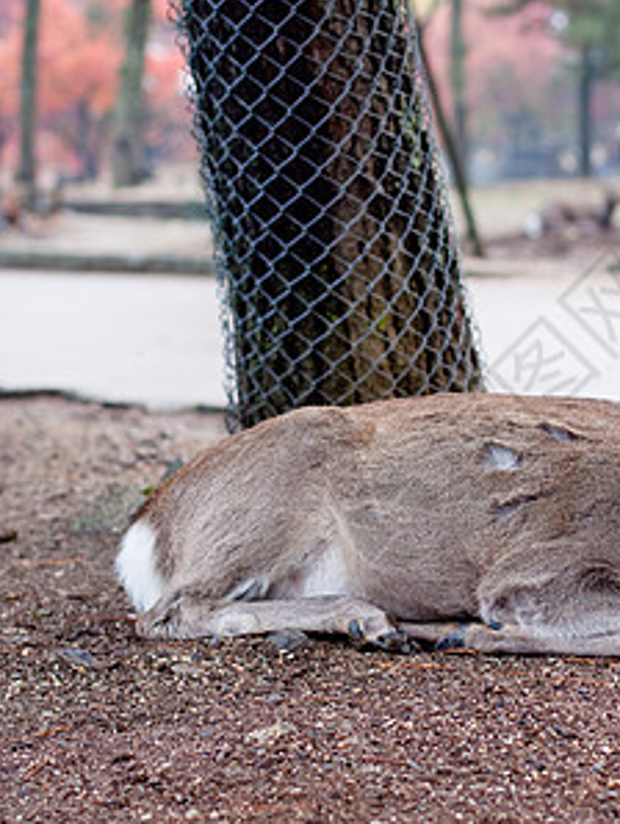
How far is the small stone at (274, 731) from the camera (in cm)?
307.8
